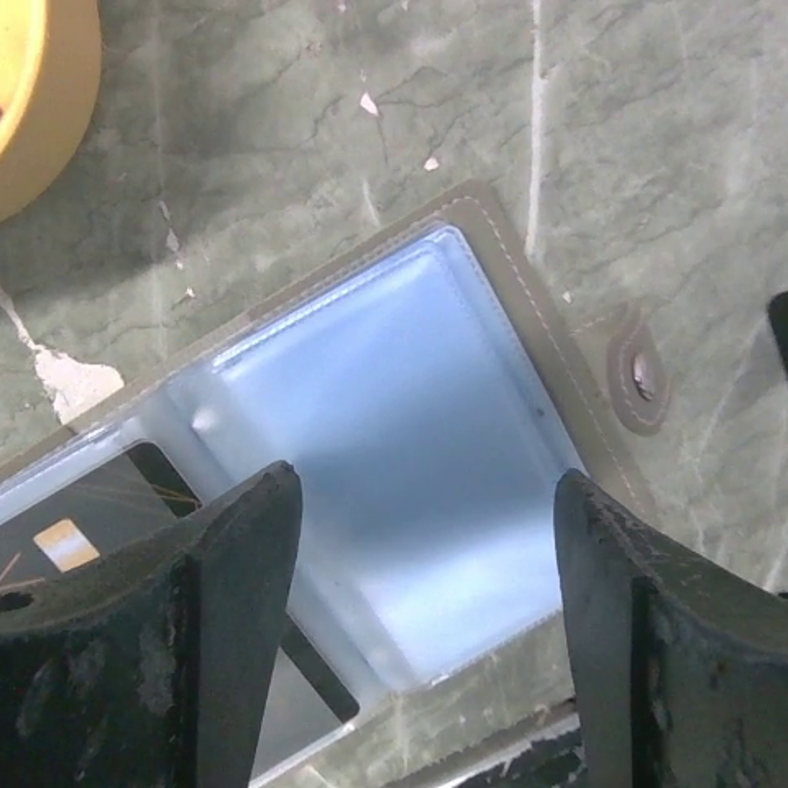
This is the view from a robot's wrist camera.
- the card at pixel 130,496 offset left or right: 62mm left.
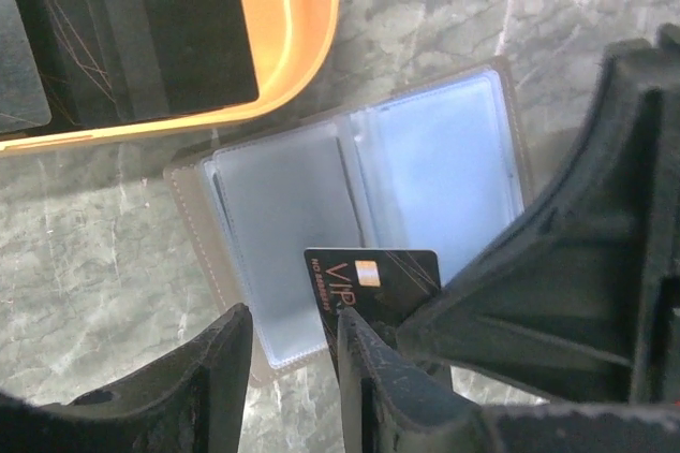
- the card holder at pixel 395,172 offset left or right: 41mm right.
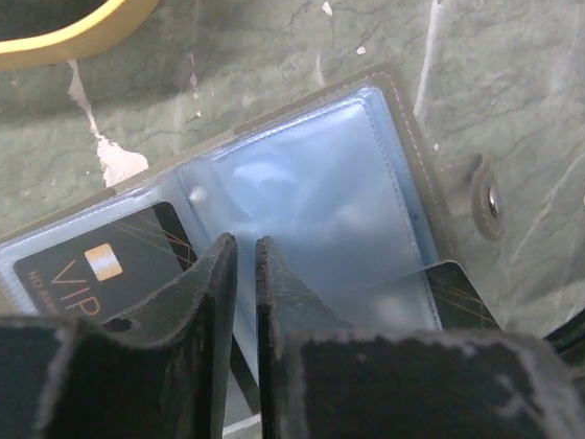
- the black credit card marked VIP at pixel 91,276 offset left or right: 50mm left.
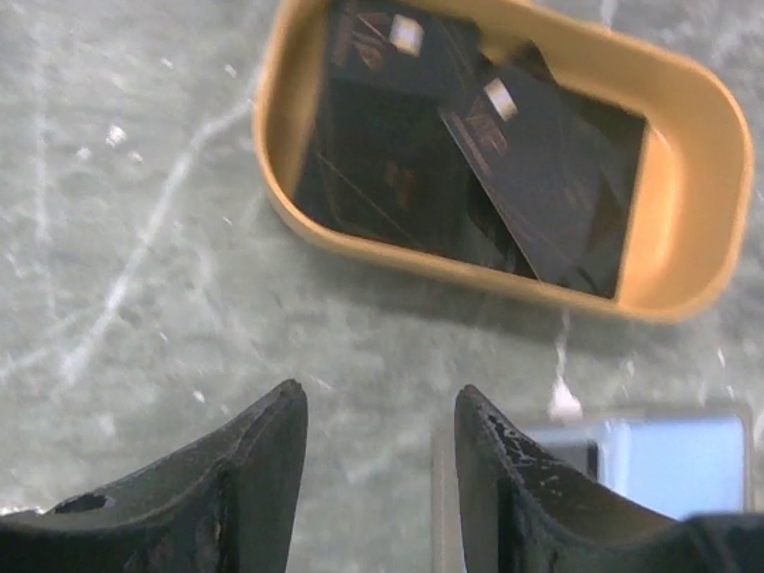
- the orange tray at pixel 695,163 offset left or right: 130mm right.
